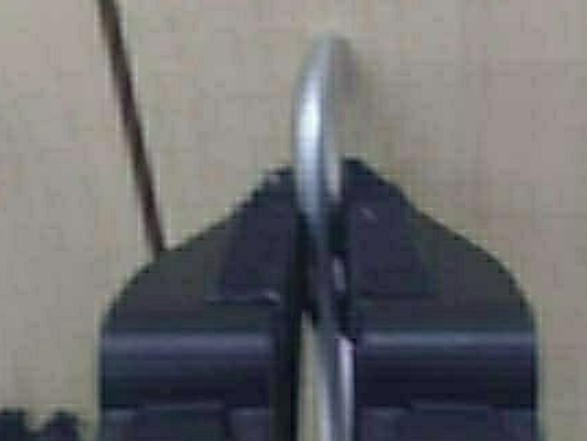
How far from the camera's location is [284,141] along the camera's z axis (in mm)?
175

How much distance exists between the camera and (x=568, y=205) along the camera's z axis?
0.577 ft

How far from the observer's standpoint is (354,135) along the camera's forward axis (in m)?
0.173

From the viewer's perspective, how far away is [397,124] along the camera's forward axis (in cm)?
17.1

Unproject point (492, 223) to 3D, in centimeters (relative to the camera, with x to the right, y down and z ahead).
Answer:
(4.1, 0.1, 18.0)

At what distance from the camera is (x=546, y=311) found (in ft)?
0.625

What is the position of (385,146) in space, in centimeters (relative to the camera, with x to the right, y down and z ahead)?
(1.8, -1.5, 17.3)

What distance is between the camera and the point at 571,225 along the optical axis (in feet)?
0.585

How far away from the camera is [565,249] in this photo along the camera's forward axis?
0.595ft

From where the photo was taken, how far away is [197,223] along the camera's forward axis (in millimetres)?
188

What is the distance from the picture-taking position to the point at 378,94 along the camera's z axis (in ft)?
0.551

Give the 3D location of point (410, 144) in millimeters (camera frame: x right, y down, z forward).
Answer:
(23, -15, 173)
